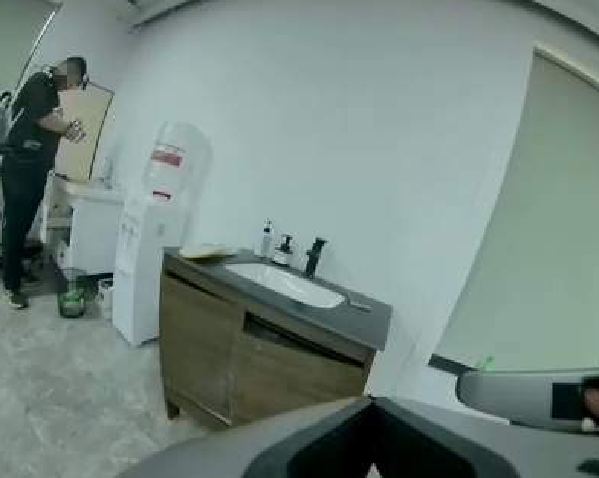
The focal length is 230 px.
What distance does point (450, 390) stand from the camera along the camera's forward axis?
2.698 feet

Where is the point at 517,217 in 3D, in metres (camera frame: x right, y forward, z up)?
(1.070, 0.841, 0.162)

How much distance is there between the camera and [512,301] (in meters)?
0.82

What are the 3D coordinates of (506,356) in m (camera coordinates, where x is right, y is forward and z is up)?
(1.079, 0.792, -0.611)

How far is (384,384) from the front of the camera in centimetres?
91.7

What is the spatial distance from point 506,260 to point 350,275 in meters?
0.82

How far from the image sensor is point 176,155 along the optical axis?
4.366 feet

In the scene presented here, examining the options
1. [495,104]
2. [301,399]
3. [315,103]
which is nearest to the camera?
[301,399]

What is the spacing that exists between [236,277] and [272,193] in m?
0.58

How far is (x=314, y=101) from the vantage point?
1169 millimetres

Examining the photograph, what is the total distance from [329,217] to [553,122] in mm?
1385

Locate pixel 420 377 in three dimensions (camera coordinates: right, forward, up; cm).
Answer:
(58.7, 91.4, -70.5)

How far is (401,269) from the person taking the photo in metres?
0.93

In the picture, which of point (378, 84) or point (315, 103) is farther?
point (315, 103)

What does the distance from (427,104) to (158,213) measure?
1486 millimetres

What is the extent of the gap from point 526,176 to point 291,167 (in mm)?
1226

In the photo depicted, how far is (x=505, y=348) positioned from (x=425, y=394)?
526 millimetres

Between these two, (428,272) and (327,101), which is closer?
(428,272)

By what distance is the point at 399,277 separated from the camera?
3.041 ft

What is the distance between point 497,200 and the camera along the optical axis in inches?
35.24

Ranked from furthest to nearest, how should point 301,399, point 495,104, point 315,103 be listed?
point 315,103 → point 495,104 → point 301,399

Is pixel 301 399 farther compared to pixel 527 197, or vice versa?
pixel 527 197

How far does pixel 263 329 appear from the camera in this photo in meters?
0.66
